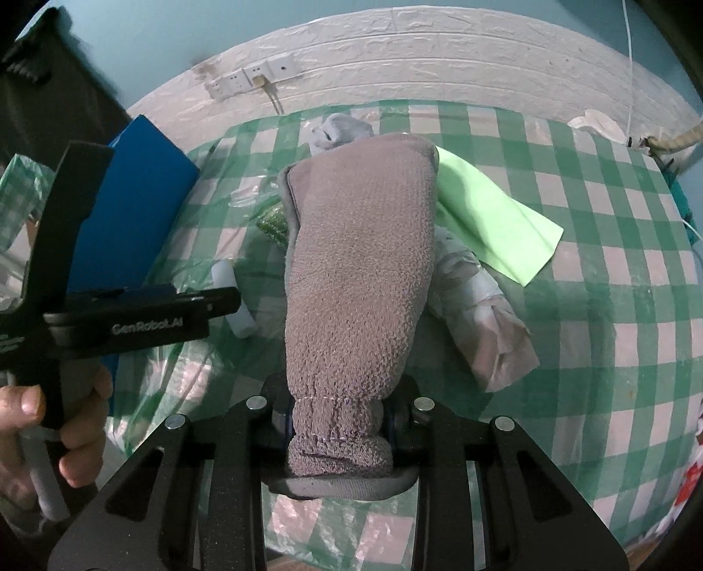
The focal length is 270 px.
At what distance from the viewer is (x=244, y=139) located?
0.280 meters

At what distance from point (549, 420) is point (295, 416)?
0.555 feet

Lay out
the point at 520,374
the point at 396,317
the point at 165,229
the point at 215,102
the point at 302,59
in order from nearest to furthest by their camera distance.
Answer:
1. the point at 396,317
2. the point at 520,374
3. the point at 165,229
4. the point at 302,59
5. the point at 215,102

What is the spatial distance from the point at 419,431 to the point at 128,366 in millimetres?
270

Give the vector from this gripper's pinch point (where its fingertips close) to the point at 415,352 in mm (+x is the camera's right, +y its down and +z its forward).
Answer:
(49, 8, 42)

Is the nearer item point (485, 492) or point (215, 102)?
point (485, 492)

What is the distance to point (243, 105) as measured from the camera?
2.347 ft

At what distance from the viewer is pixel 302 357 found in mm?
88

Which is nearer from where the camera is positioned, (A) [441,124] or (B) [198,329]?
(B) [198,329]

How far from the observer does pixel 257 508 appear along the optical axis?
0.145 feet

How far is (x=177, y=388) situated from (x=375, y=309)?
19.9cm

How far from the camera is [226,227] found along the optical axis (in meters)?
0.244

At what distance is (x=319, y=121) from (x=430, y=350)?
0.246 m

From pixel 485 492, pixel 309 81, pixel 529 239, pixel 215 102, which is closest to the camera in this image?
pixel 485 492

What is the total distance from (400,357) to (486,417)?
0.356 feet

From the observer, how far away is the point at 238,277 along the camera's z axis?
0.224 m

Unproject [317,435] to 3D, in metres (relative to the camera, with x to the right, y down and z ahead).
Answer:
(-0.007, 0.044, 0.070)

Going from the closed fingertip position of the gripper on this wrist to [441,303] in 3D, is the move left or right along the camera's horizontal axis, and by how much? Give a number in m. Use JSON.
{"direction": "right", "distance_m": 0.055}

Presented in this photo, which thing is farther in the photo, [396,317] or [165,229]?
[165,229]

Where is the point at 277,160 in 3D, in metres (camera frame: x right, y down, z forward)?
(-0.066, -0.131, 0.261)

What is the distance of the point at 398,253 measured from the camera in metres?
0.107

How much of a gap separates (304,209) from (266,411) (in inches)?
4.17

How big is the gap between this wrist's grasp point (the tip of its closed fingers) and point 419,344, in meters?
0.068

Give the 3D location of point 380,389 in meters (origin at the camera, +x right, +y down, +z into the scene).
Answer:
(0.013, 0.033, 0.081)

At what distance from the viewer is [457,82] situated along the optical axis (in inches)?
19.72

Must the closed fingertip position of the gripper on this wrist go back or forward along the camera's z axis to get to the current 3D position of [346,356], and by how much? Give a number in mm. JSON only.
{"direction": "back", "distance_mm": 45}

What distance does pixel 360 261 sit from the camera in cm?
10.7
